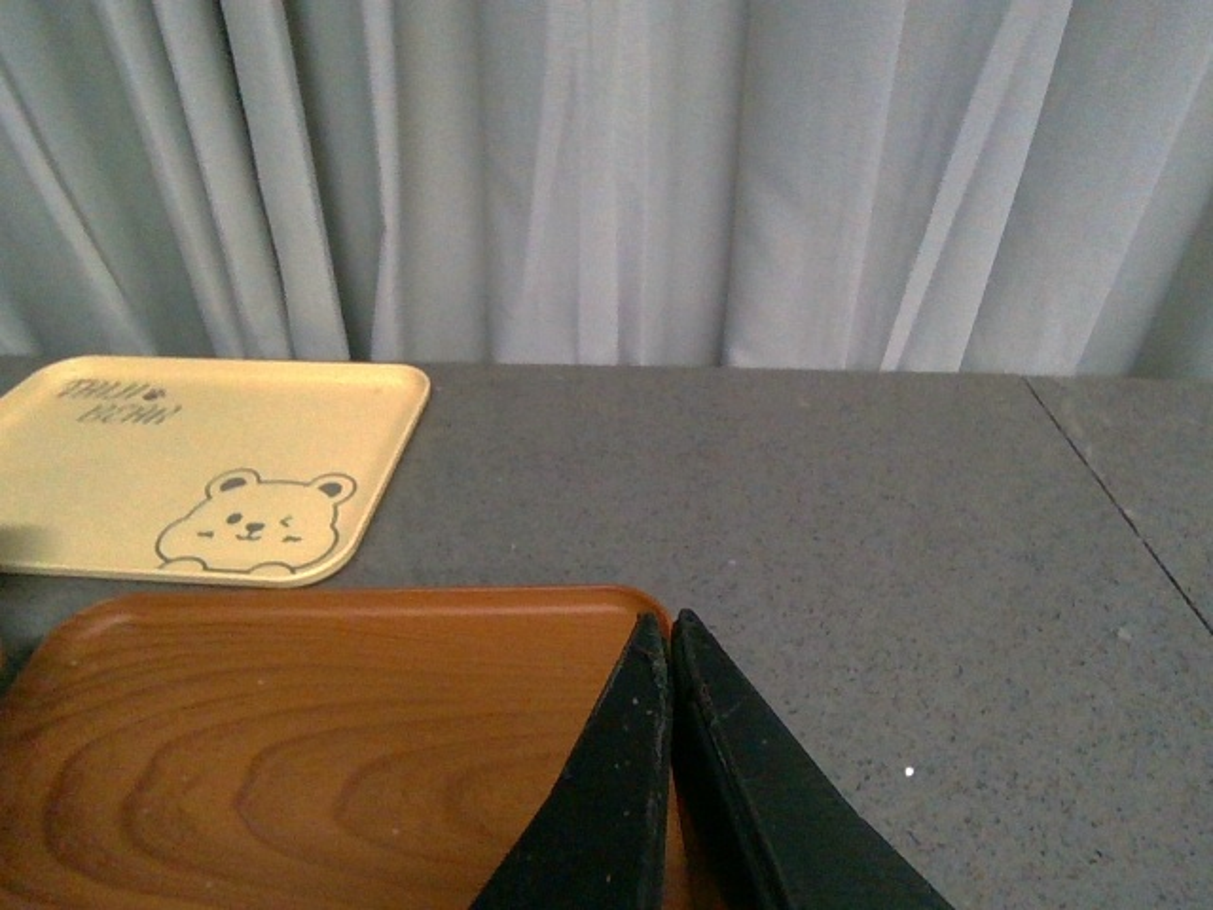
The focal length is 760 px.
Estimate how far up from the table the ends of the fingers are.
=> Roughly 22 cm.
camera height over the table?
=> Roughly 30 cm.
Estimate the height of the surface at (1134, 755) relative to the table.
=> Roughly 0 cm.
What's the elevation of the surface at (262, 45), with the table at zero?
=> Roughly 23 cm.
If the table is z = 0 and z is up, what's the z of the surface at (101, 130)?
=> Roughly 18 cm.
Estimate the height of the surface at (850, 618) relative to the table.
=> Roughly 0 cm.
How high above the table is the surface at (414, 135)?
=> Roughly 18 cm.
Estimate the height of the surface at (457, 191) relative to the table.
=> Roughly 13 cm.
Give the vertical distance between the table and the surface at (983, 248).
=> Roughly 11 cm.
